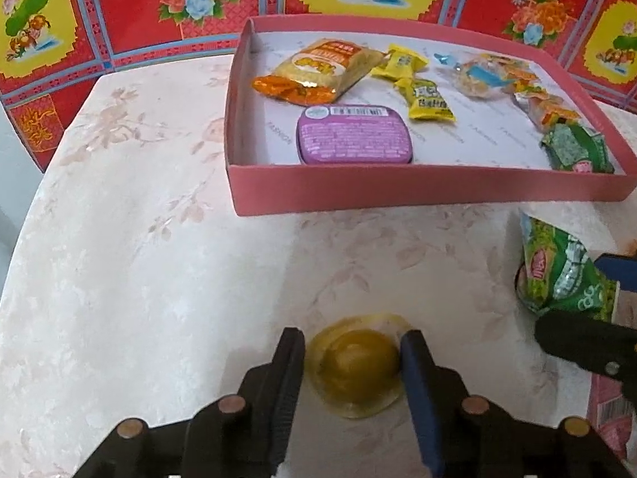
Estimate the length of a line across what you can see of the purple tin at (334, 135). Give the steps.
Physical size ≈ 5.9 cm
Opposite edges: (295, 135), (409, 135)
Size in pixels = 409 - 295 = 114 px
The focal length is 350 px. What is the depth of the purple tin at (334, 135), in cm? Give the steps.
Distance from the camera = focal length · physical size / size in pixels = 350 · 5.9 / 114 = 18.1 cm
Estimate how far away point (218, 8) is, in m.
0.204
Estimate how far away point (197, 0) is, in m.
0.192
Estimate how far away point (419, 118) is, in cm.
21.0
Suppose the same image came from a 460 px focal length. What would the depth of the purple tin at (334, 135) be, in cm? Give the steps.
Distance from the camera = focal length · physical size / size in pixels = 460 · 5.9 / 114 = 23.8 cm
